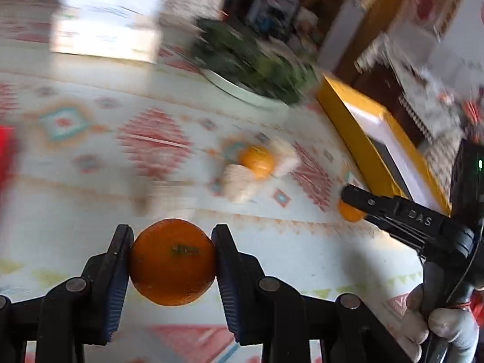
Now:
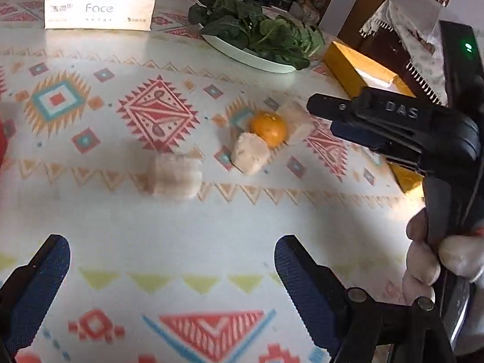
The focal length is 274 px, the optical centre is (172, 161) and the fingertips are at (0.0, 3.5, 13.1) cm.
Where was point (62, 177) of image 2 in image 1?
[65, 195]
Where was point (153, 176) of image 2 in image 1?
[148, 200]
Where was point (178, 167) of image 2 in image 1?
[172, 193]
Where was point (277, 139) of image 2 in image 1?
[264, 171]
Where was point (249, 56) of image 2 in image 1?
[244, 91]
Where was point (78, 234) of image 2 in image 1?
[79, 248]
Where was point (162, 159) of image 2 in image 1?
[158, 185]
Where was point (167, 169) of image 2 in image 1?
[162, 195]
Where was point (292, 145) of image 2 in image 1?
[278, 177]
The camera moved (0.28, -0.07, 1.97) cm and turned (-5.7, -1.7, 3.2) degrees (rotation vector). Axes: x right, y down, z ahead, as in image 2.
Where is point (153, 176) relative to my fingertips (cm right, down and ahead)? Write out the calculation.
Same point in image 1: (148, 200)
Lens distortion: small
With the camera's turn undone = (148, 200) rotated by (5.7, 1.7, -3.2) degrees = (158, 173)
Shift in x = 158 - 153 = 5 px, too small to triangulate
Estimated depth ≈ 17.6 cm
Right of the camera = (x - centre x) × depth / focal length = (153 - 172) × 17.6 / 274 = -1.2 cm
Down from the camera = (y - centre y) × depth / focal length = (176 - 161) × 17.6 / 274 = 1.0 cm
Offset = (right, down, depth) - fingertips = (-1.2, 1.0, 17.6) - (0.0, 3.5, 13.1) = (-1.2, -2.5, 4.5) cm
If I closed now, would that point be between the fingertips? no
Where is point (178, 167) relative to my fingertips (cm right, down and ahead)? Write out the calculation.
Same point in image 1: (172, 193)
Lens distortion: small
With the camera's turn undone = (172, 193) rotated by (5.7, 1.7, -3.2) degrees = (181, 165)
Shift in x = 181 - 178 = 3 px, too small to triangulate
Estimated depth ≈ 17.2 cm
Right of the camera = (x - centre x) × depth / focal length = (178 - 172) × 17.2 / 274 = 0.4 cm
Down from the camera = (y - centre y) × depth / focal length = (167 - 161) × 17.2 / 274 = 0.4 cm
Offset = (right, down, depth) - fingertips = (0.4, 0.4, 17.2) - (0.0, 3.5, 13.1) = (0.4, -3.1, 4.1) cm
If I closed now, would that point be between the fingertips? no
